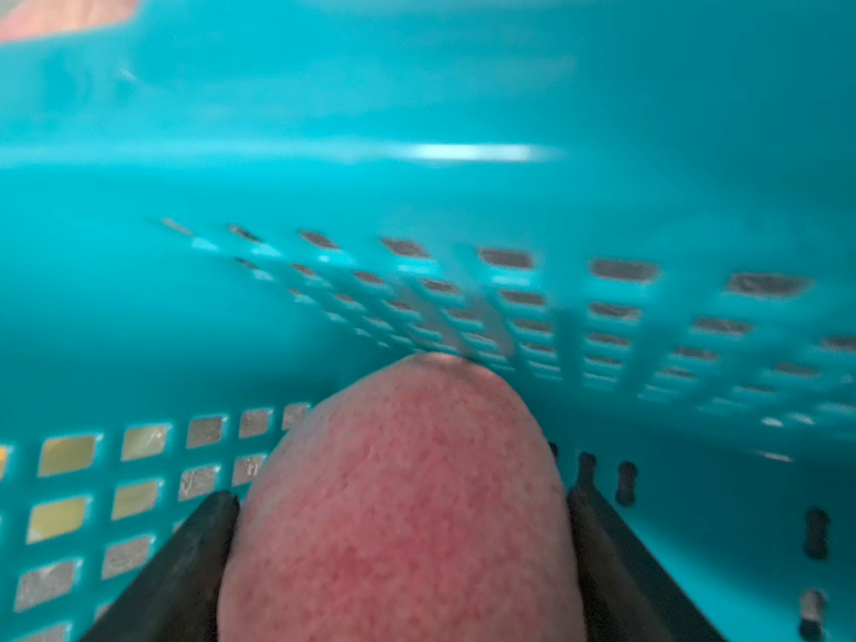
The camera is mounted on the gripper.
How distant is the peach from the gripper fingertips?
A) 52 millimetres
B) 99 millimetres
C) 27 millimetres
C
